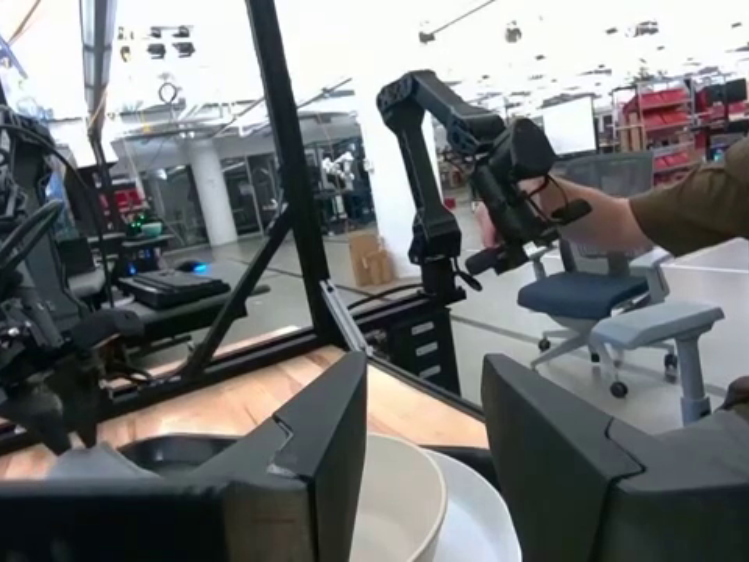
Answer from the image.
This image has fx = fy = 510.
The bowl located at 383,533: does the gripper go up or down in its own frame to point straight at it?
Move down.
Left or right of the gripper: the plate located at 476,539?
Pretty sure it's right.
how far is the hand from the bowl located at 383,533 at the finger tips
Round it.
My estimate: 29 centimetres.
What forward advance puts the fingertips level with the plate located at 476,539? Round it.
About 17 centimetres along the axis.
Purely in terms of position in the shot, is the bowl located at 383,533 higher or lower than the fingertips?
The bowl located at 383,533 is lower in the shot.
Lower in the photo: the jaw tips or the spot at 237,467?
The spot at 237,467 is lower in the photo.
